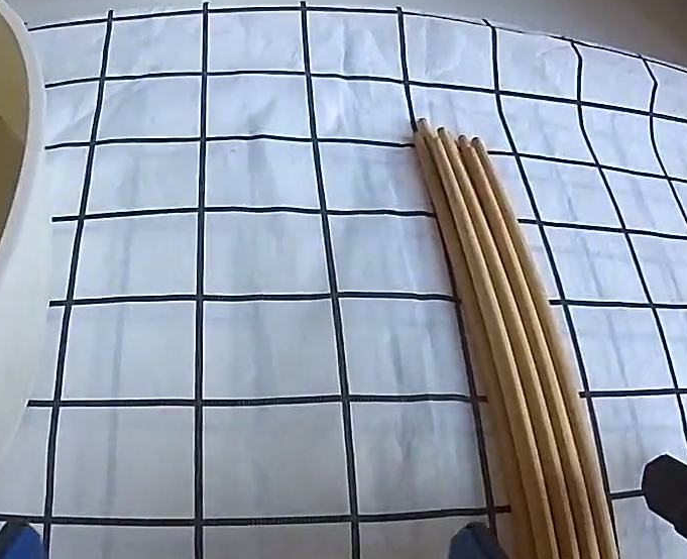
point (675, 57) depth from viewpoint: 380 mm
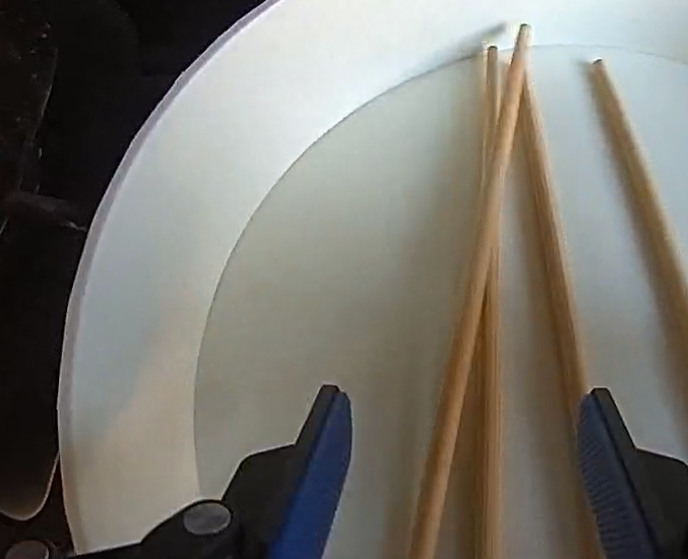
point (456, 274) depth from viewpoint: 182 mm
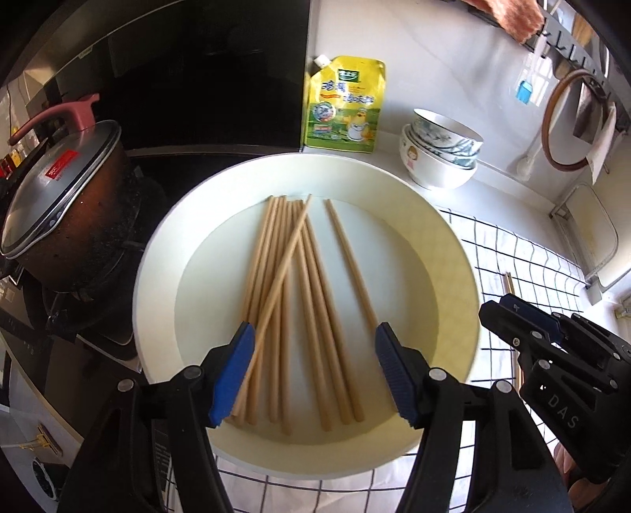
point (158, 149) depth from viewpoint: 368 mm
